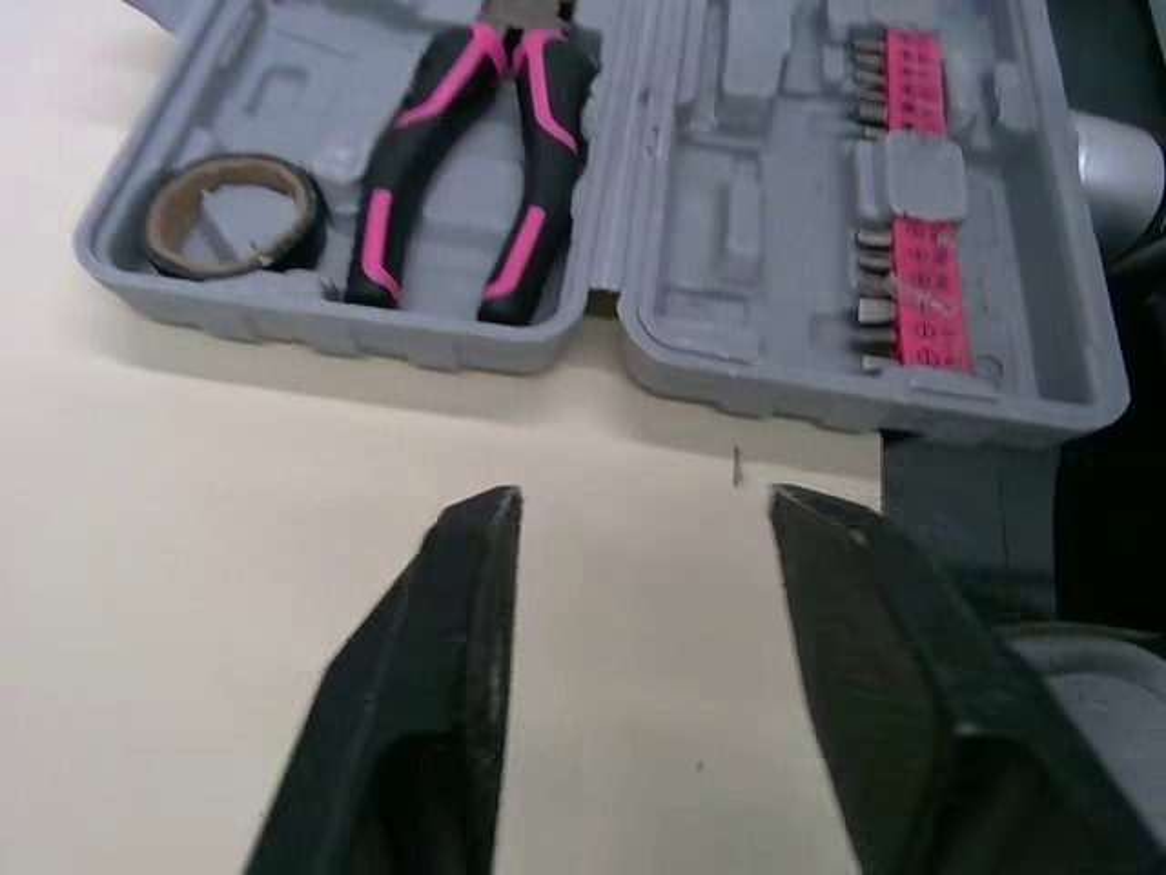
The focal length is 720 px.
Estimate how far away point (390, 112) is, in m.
0.196
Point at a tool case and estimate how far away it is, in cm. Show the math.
Pixel: (731, 183)
Opposite edges: (82, 223), (1090, 223)
Size in pixels = 1090 - 82 = 1008 px
Physical size ≈ 25.0 cm
Depth = focal length × physical size / size in pixels = 720 × 25.0 / 1008 = 17.9 cm
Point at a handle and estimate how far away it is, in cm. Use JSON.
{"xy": [556, 73], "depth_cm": 19.6}
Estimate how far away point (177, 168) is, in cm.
18.6
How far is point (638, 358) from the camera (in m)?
0.164
